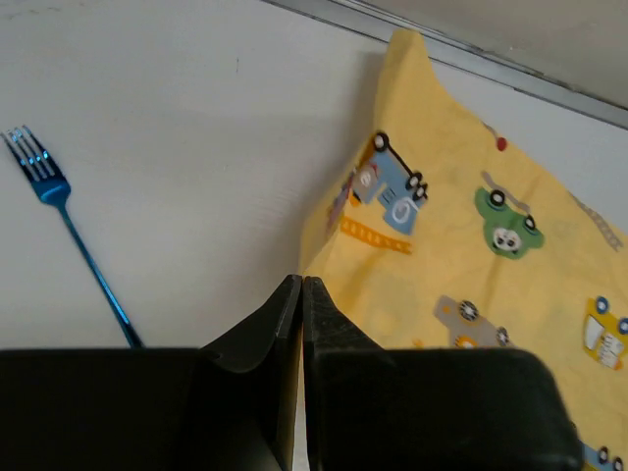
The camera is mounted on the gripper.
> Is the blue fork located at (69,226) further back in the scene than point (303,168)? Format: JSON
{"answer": false}
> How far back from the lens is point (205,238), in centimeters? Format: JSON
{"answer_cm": 31.3}
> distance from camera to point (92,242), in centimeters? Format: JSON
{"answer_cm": 29.3}
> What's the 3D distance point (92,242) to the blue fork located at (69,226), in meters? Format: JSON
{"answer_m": 0.021}
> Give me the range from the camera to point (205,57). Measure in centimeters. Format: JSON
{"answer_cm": 32.9}
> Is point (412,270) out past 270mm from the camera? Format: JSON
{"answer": true}
